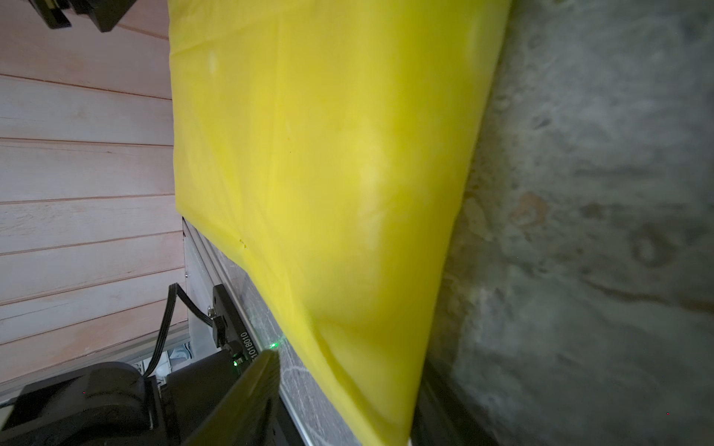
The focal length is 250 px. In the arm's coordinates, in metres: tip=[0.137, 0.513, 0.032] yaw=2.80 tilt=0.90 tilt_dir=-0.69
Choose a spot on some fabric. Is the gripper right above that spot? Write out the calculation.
Fabric: pixel (328, 154)
Spot straight below the gripper: (380, 343)
Gap right in the image ≈ 0.001 m
Gap up in the image ≈ 0.072 m
Image right, in the arm's axes = (cos(yaw), sin(yaw)) = (cos(2.80), sin(2.80)) = (-0.942, 0.335)
Image up, in the arm's axes = (-sin(yaw), cos(yaw)) = (-0.335, -0.942)
Move = gap right × image right + gap up × image up = 0.001 × (-0.942, 0.335) + 0.072 × (-0.335, -0.942) = (-0.025, -0.067) m
New position = tip + move = (0.137, 0.513) + (-0.025, -0.067) = (0.112, 0.446) m
Length of the move = √((-0.025)² + (-0.067)²) = 0.072 m
Lined up (within 0.02 m)? 0.072 ≥ 0.02, so no
